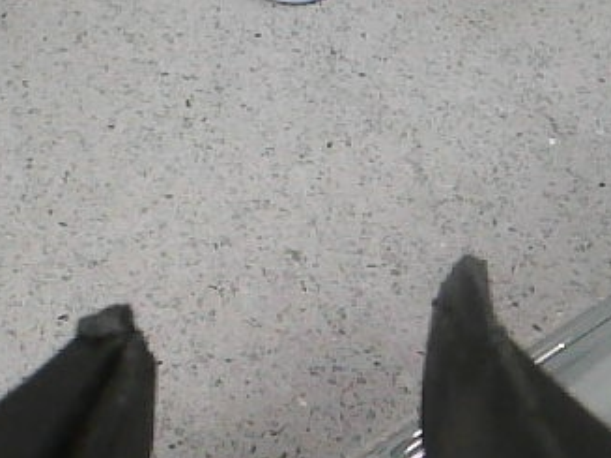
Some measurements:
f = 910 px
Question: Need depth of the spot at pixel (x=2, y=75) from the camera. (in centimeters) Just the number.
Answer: 38.2

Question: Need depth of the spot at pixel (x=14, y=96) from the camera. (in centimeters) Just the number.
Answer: 37.8

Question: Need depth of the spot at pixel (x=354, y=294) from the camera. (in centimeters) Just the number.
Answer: 35.3

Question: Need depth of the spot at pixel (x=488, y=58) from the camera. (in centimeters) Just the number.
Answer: 40.7

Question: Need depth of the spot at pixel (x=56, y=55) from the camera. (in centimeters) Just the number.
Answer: 38.9

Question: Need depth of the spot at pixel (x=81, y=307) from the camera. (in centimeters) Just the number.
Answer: 34.2

